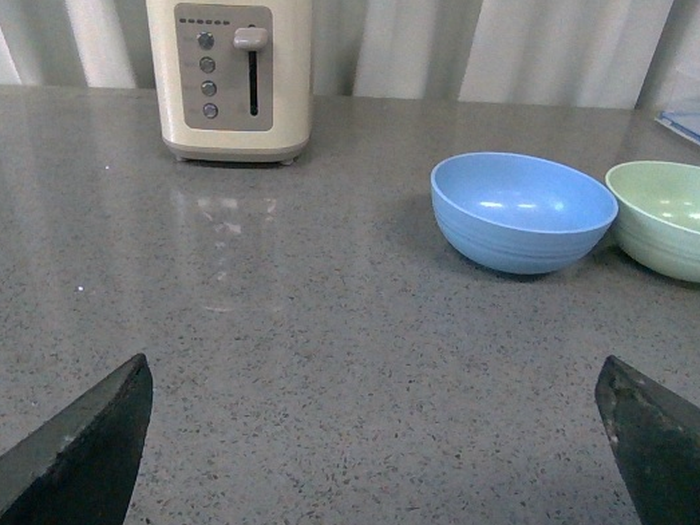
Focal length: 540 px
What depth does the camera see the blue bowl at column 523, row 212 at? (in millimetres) 456 millimetres.
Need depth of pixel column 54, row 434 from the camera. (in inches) Roughly 2.9 inches.
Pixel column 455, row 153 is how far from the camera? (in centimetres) Somewhere near 61.7 centimetres.
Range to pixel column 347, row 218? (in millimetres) Estimated at 464 millimetres.
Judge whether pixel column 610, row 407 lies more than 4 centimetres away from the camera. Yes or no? Yes.
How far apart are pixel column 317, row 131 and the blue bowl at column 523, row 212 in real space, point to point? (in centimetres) About 29.2 centimetres, straight-line.
